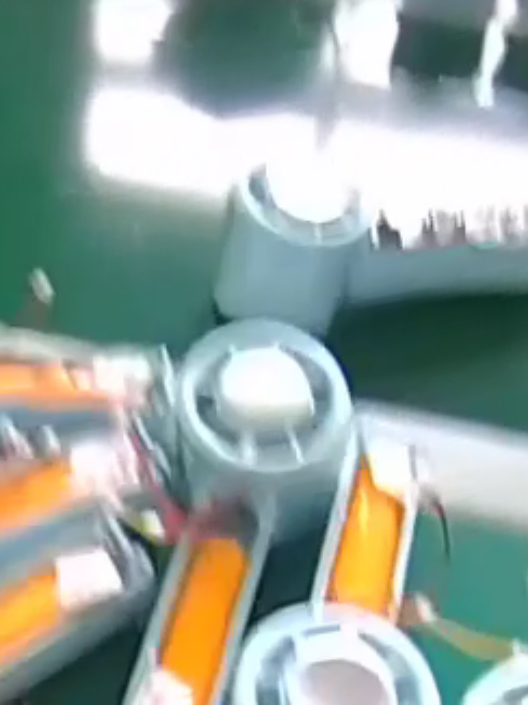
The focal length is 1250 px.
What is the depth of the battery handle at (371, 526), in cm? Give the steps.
Edges: (392, 437), (354, 607)
True size ≈ 5.9 cm
Size in the image = √((392 - 354)² + (607 - 437)²) = 174 px
Depth = focal length · true size / size in the image = 1250 · 5.9 / 174 = 42.4 cm
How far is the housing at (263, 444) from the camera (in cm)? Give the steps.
Edges: (274, 320), (274, 542)
True size ≈ 7.7 cm
Size in the image = 542 - 320 = 222 px
Depth = focal length · true size / size in the image = 1250 · 7.7 / 222 = 43.4 cm
